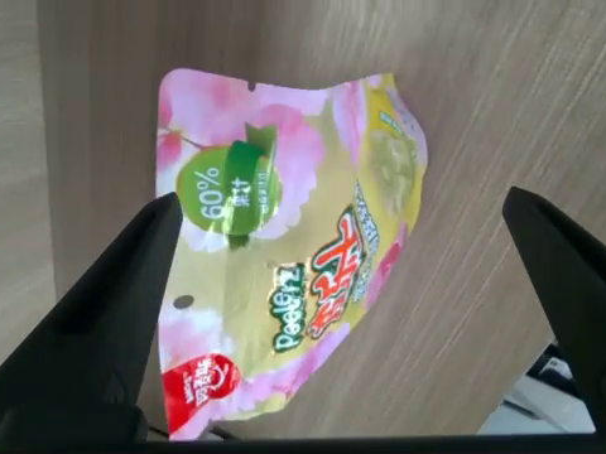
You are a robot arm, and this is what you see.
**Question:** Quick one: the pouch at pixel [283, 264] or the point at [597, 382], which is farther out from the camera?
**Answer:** The pouch at pixel [283, 264] is more distant.

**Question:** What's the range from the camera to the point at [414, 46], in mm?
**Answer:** Roughly 261 millimetres.

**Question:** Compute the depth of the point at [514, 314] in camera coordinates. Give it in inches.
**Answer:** Somewhere near 12.2 inches.

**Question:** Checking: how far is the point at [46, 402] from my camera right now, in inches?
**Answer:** That's 2.5 inches.

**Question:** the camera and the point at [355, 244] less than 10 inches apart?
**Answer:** Yes.

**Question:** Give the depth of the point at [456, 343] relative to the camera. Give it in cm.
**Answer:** 33.7 centimetres from the camera.

